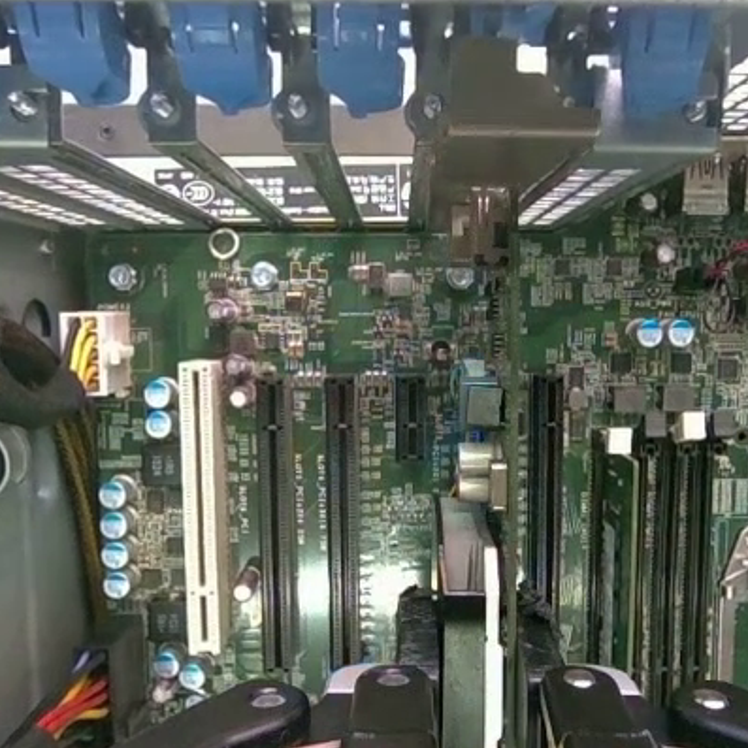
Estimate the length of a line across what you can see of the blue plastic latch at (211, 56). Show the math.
True size ~ 1.2 cm
Edge pixels: (178, 62), (264, 47)
Apparent size = sqrt((264 - 178)**2 + (62 - 47)**2) = 87 px
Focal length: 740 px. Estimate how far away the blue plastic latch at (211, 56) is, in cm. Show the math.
Depth = focal length * true size / apparent size = 740 * 1.2 / 87 = 10.2 cm
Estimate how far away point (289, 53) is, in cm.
11.0
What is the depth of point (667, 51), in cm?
10.1
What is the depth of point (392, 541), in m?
0.229
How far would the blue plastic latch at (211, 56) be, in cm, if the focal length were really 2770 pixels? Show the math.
Depth = focal length * true size / apparent size = 2770 * 1.2 / 87 = 38.2 cm
